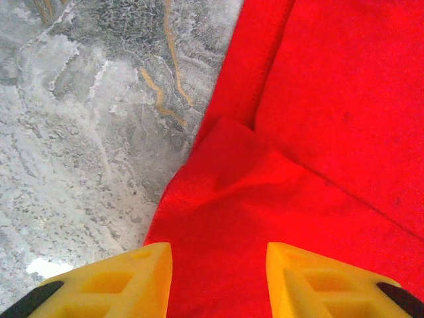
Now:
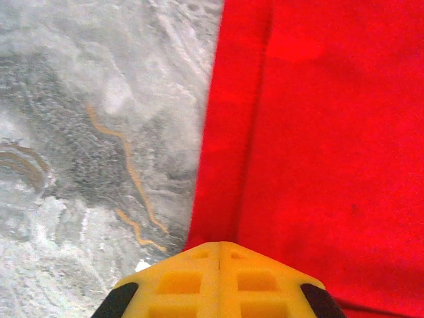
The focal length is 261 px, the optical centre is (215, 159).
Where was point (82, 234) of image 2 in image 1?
[92, 89]
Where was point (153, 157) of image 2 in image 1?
[193, 22]
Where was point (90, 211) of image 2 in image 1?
[109, 64]
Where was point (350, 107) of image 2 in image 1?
[362, 26]
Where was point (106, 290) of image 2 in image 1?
[108, 164]
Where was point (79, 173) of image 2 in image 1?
[106, 16]
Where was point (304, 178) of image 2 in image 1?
[322, 77]
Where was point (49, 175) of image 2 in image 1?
[66, 9]
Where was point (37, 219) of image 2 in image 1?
[36, 60]
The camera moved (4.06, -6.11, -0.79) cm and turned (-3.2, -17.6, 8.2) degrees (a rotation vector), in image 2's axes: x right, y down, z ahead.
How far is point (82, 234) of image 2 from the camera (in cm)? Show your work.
Match in image 1: (92, 89)
Lens distortion: small
With the camera's turn undone = (92, 89) rotated by (3.2, 17.6, -8.2) degrees = (170, 92)
Shift in y = 92 - 234 = -142 px
Pixels from centre = 92 - 159 = -67 px
Depth = (focal length * move down - pixels from centre * move ahead) / shift = (261 * (-6.11) - (-67) * (-0.79)) / (-142) = (-1594.71 - 52.93) / (-142) = -1647.64 / (-142) = 11.6 cm
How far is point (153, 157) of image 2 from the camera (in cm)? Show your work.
Match in image 1: (193, 22)
Lens distortion: small
With the camera's turn undone = (193, 22) rotated by (3.2, 17.6, -8.2) degrees = (253, 0)
Shift in y = 0 - 157 = -157 px
Pixels from centre = 0 - 159 = -159 px
Depth = (focal length * move down - pixels from centre * move ahead) / shift = (261 * (-6.11) - (-159) * (-0.79)) / (-157) = (-1594.71 - 125.61) / (-157) = -1720.32 / (-157) = 11.0 cm
